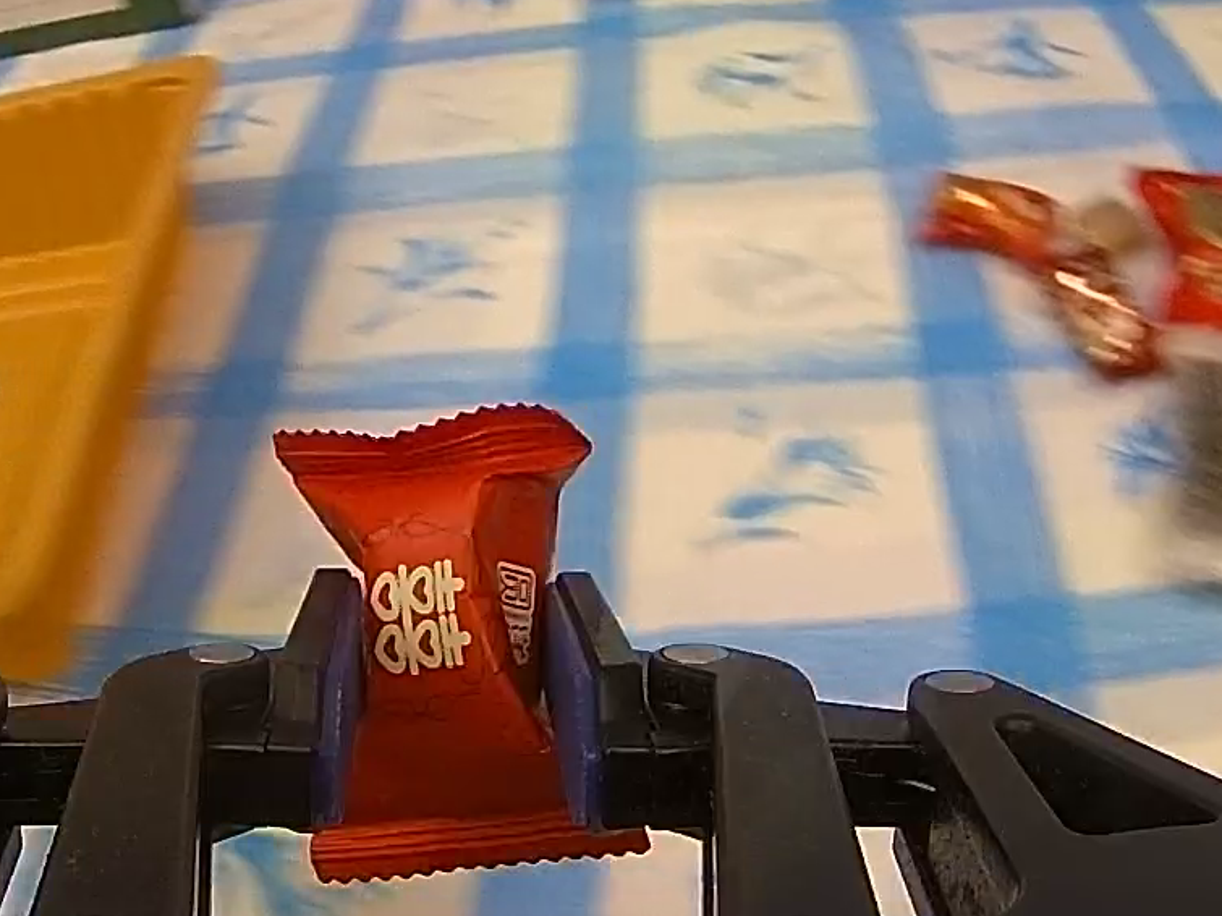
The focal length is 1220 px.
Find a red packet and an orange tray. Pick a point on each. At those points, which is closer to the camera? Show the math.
Red packet: pixel (441, 518), depth ~ 14.0 cm
Orange tray: pixel (10, 233), depth ~ 49.2 cm
Depths: 14.0 < 49.2
Closer: red packet
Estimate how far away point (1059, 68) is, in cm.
44.6
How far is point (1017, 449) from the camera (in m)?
0.31
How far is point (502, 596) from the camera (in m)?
0.14
